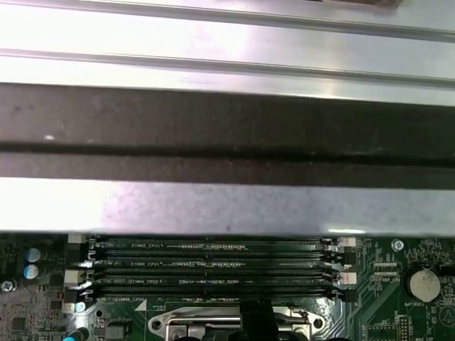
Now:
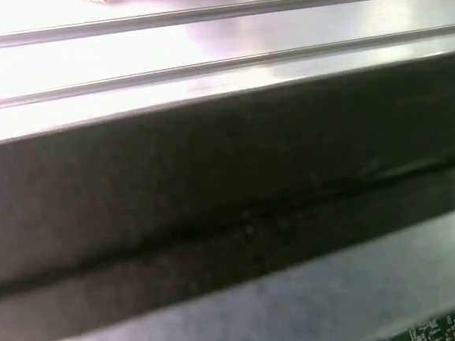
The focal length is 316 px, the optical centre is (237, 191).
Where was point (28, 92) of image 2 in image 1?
[133, 55]
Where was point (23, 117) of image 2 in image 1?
[123, 74]
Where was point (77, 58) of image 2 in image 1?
[179, 36]
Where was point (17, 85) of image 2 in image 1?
[126, 47]
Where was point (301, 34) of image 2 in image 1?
[380, 60]
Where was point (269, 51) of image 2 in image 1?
[345, 69]
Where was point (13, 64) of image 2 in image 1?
[127, 29]
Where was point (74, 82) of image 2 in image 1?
[171, 56]
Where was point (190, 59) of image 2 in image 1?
[273, 60]
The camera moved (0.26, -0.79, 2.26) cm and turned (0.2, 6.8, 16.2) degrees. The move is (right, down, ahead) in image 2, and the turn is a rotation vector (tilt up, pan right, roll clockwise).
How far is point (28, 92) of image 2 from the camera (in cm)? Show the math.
Same point in image 1: (133, 55)
Lens distortion: small
With the camera's turn undone = (133, 55) rotated by (-0.2, -6.8, -16.2) degrees = (54, 91)
Shift in x = 54 − 28 = 26 px
Pixels from centre = 54 − 237 = -183 px
Depth = (focal length × move right − pixels from centre × move ahead) ÷ shift = (316 × 0.26 − (-183) × 2.26) ÷ 26 = (82.16 − (-413.58)) ÷ 26 = 495.74 ÷ 26 = 19.1 cm
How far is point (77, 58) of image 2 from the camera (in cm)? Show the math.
Same point in image 1: (179, 36)
Lens distortion: small
With the camera's turn undone = (179, 36) rotated by (-0.2, -6.8, -16.2) degrees = (97, 60)
Shift in x = 97 − 77 = 20 px
Pixels from centre = 97 − 237 = -140 px
Depth = (focal length × move right − pixels from centre × move ahead) ÷ shift = (316 × 0.26 − (-140) × 2.26) ÷ 20 = (82.16 − (-316.4)) ÷ 20 = 398.56 ÷ 20 = 19.9 cm
